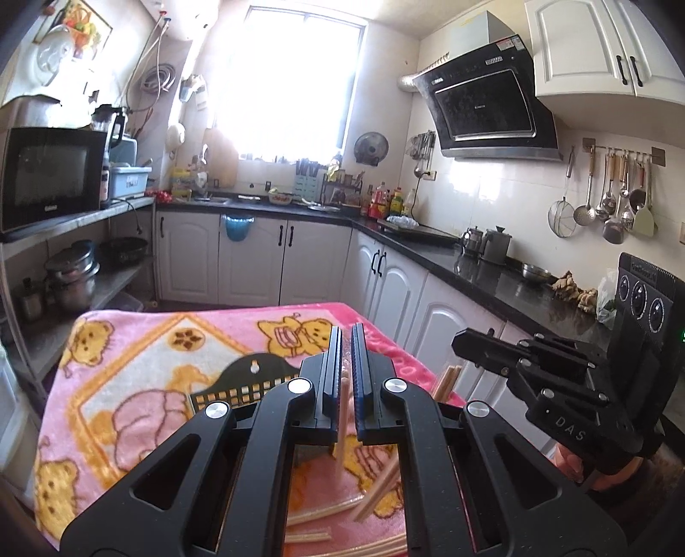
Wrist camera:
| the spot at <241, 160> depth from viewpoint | 185 cm |
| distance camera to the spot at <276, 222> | 153 cm |
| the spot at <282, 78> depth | 177 cm |
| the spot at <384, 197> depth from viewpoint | 187 cm |
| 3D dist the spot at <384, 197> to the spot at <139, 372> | 181 cm |
